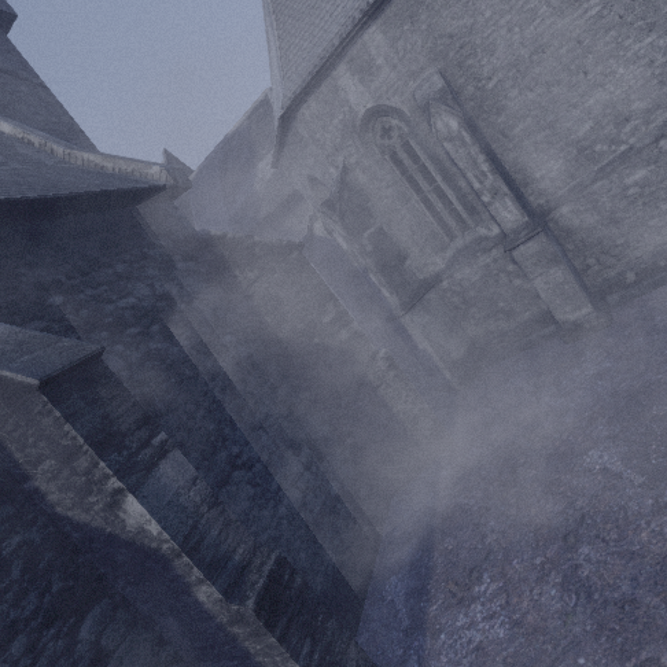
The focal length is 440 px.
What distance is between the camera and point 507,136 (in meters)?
8.77

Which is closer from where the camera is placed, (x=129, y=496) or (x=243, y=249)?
(x=129, y=496)

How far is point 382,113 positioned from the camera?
32.1ft

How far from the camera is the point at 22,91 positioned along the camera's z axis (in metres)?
10.2

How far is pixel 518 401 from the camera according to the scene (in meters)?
8.24

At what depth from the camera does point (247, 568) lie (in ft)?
13.2

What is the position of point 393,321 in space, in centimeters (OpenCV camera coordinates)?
(144, -29, 1052)

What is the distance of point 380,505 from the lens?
7.98 meters

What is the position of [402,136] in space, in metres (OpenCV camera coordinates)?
(1.57, -4.46, 9.87)

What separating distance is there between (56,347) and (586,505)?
5947 millimetres

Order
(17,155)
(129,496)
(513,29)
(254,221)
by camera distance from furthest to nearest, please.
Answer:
(254,221) → (513,29) → (17,155) → (129,496)

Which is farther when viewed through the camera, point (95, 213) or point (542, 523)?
point (95, 213)

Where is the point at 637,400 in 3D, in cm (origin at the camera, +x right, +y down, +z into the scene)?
(429, 94, 612)

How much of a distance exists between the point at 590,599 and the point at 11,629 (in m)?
5.09

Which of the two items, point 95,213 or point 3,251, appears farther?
point 95,213

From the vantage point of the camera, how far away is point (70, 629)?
3760 mm

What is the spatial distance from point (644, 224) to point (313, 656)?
9.05 m

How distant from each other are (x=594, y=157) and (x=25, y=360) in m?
9.57

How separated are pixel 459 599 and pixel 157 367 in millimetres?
4795

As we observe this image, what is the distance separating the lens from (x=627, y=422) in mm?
5892

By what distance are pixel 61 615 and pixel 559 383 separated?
7671mm

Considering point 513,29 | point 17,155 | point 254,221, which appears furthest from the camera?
point 254,221

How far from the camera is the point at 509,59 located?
8.20 metres
